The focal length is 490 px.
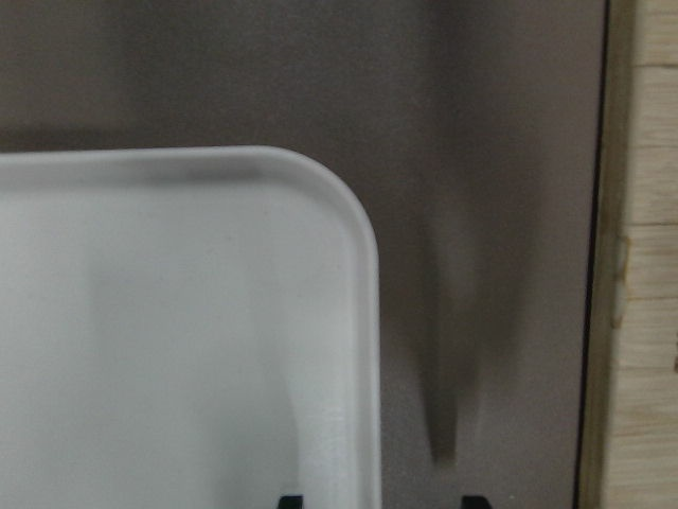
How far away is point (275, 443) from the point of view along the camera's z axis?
0.544ft

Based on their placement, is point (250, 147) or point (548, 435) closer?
point (250, 147)

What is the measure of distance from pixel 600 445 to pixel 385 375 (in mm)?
73

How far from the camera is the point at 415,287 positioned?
16.0cm

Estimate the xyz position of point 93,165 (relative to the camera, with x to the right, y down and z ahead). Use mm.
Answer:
(-75, -26, 148)

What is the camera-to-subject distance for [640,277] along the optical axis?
147 millimetres

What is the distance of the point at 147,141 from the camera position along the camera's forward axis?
5.82 inches

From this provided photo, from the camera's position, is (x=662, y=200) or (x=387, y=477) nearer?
(x=662, y=200)

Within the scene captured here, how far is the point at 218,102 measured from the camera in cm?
14.7

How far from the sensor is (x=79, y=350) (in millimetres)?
157

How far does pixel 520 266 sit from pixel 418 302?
3.5 cm

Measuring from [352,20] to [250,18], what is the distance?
30 millimetres

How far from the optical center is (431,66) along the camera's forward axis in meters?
0.149

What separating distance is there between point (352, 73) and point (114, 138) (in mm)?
74

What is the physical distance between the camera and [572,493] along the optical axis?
17.5 centimetres

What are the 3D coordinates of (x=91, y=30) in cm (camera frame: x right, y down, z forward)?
(-7.2, -6.5, 14.2)

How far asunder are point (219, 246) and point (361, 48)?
0.245 feet

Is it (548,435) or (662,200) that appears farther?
(548,435)

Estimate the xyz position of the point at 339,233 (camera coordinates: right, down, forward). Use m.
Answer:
(0.000, -0.006, 0.156)

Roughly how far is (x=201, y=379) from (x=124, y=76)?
0.317 ft

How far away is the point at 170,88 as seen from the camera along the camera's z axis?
0.146 m
